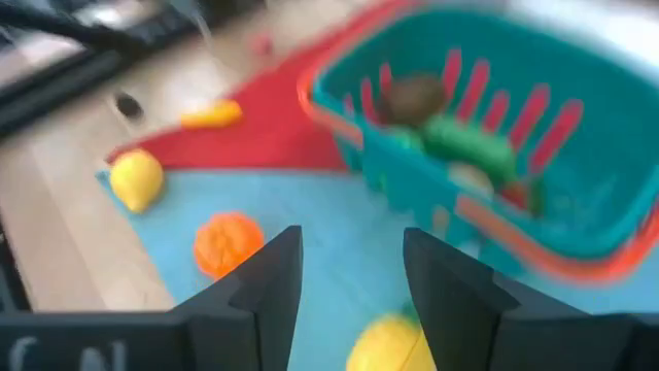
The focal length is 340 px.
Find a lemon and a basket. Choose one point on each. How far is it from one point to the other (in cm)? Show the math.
Lemon: at (136, 171), depth ≈ 29.9 cm
Basket: at (543, 93), depth ≈ 27.0 cm
Difference in the image plane ≈ 35.3 cm
Depth difference = 29.9 - 27.0 = 2.9 cm
Distance = sqrt(difference in the image plane^2 + depth difference^2) = sqrt(35.3^2 + 2.9^2) = 35.4 cm
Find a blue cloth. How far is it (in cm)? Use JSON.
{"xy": [355, 290], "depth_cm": 25.4}
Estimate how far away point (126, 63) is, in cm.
42.8
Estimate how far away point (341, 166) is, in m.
0.315
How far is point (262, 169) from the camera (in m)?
0.322
